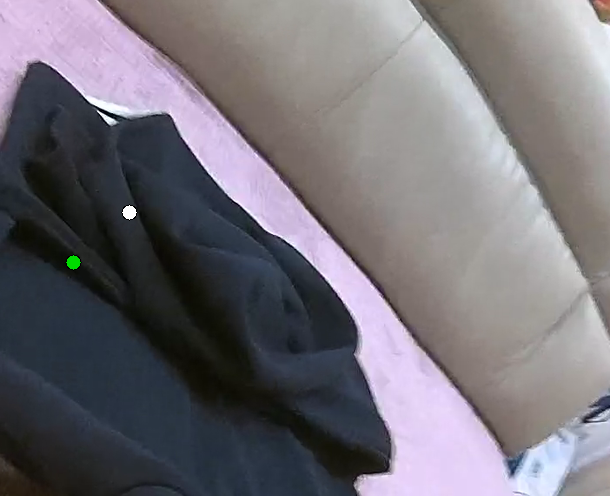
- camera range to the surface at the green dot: 0.467 metres
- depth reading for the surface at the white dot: 0.524 metres
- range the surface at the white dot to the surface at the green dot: 0.075 metres
